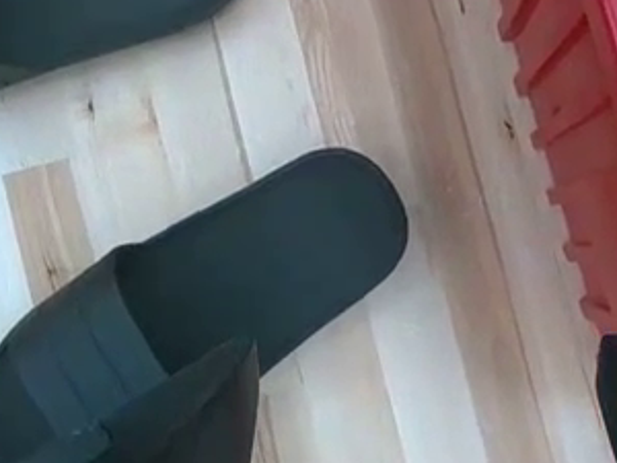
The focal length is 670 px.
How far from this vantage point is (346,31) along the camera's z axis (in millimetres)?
375

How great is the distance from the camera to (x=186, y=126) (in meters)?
0.378

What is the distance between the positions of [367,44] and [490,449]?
0.765ft

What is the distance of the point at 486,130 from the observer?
366 millimetres

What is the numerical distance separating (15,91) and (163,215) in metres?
0.107

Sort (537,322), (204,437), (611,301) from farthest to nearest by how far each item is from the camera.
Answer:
1. (537,322)
2. (611,301)
3. (204,437)

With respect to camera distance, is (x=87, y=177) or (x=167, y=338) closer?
(x=167, y=338)

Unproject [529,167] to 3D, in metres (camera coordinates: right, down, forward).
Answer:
(0.123, -0.035, 0.363)

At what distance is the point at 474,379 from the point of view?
358 mm

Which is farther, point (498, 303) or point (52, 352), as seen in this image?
point (498, 303)

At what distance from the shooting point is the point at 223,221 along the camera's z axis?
345 millimetres

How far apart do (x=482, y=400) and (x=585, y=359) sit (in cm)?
6.1

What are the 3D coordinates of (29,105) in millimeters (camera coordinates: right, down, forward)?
(-153, -69, 384)

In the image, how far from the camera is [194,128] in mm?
378

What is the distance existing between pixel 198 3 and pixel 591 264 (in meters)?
0.242

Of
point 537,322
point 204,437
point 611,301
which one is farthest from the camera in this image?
point 537,322

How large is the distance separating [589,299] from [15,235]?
1.028 ft

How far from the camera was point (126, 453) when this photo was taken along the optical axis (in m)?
0.068

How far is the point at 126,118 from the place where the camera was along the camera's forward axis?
380mm

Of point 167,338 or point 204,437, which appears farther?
point 167,338

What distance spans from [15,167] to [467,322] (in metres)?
0.262

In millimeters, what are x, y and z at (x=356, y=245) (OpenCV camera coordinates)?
(25, 7, 335)

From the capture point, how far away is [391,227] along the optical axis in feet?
1.096
